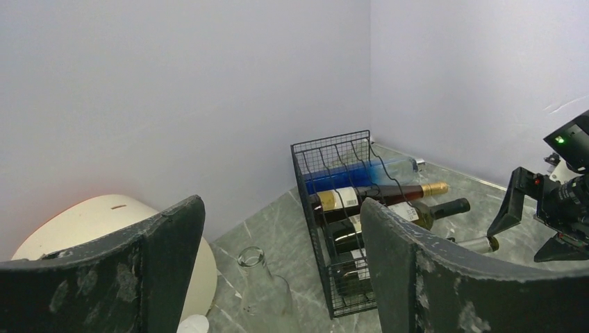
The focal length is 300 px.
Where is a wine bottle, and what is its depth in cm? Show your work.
Pixel: (360, 173)
Edge pixels: (304, 181), (423, 168)
Apparent span = sqrt((423 - 304)^2 + (181 - 168)^2) = 120 px
Actual span ≈ 30.7 cm
Distance from the camera = focal length * actual span / apparent span = 300 * 30.7 / 120 = 76.8 cm
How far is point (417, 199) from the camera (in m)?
0.684
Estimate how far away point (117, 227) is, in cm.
40.9
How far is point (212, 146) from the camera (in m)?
0.627
